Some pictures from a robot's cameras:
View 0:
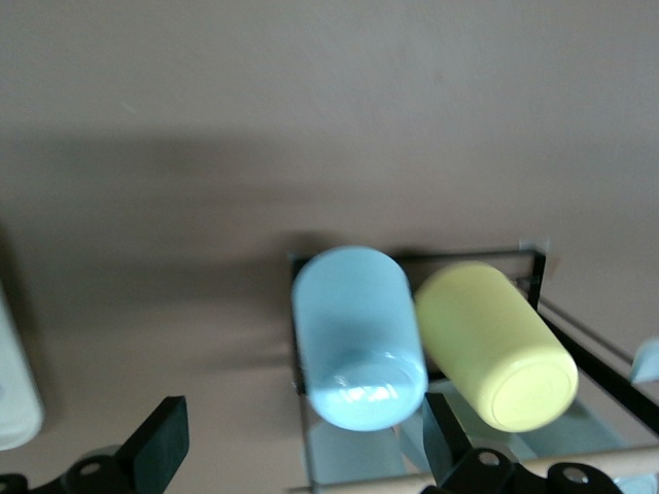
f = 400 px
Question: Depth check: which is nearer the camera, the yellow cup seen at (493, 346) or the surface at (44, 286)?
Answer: The yellow cup seen at (493, 346).

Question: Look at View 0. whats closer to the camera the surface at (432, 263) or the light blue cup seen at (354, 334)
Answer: The light blue cup seen at (354, 334).

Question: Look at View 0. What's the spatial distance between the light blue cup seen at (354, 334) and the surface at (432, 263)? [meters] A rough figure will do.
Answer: 0.18 m.

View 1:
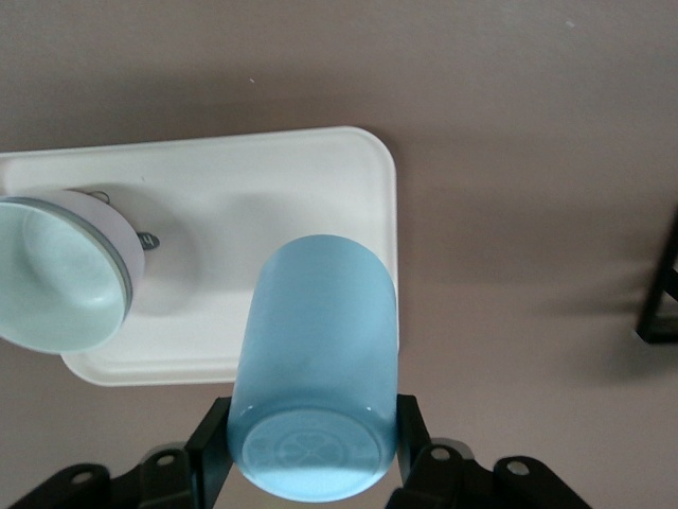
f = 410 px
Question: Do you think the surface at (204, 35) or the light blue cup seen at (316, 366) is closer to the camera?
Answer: The light blue cup seen at (316, 366).

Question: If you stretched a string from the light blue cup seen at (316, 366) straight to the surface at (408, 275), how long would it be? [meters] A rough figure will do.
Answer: 0.22 m.

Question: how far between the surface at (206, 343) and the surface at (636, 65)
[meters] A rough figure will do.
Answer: 0.39 m.

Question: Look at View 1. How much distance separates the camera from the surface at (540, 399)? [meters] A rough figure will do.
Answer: 0.40 m.

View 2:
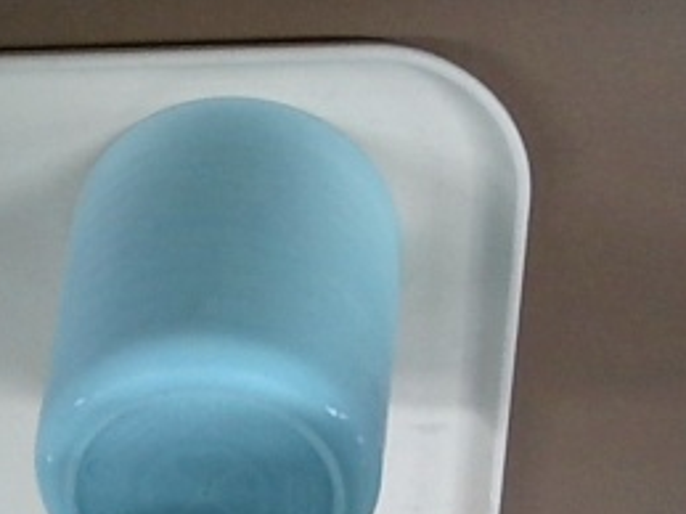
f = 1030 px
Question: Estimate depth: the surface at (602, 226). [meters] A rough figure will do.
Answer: 0.24 m.

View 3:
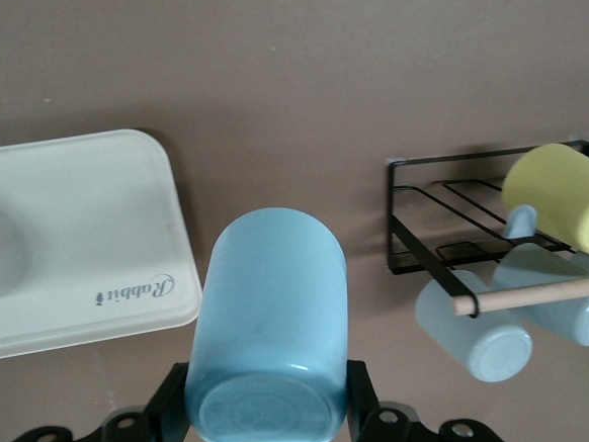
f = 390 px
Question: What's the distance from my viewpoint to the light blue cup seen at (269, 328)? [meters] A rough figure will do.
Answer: 0.13 m.

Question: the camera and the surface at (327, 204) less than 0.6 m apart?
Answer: Yes.

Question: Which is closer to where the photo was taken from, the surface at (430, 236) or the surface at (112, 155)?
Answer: The surface at (112, 155).

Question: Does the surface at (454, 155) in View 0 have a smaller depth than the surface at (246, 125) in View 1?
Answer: No.

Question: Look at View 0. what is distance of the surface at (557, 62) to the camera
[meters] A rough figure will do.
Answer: 0.32 m.

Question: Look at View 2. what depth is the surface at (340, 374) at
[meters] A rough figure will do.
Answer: 0.16 m.

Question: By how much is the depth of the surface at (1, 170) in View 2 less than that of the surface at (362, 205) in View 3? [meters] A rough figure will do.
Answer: 0.20 m.

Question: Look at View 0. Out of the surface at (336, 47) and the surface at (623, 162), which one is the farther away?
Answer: The surface at (623, 162).

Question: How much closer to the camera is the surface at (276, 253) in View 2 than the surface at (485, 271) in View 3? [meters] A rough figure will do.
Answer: 0.31 m.

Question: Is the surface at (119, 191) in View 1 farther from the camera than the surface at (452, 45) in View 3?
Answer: No.

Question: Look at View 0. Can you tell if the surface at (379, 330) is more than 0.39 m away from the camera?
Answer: No.

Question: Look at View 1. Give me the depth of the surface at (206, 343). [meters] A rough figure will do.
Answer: 0.37 m.

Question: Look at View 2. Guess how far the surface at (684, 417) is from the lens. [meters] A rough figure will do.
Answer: 0.27 m.

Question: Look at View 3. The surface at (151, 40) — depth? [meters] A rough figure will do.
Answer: 0.34 m.

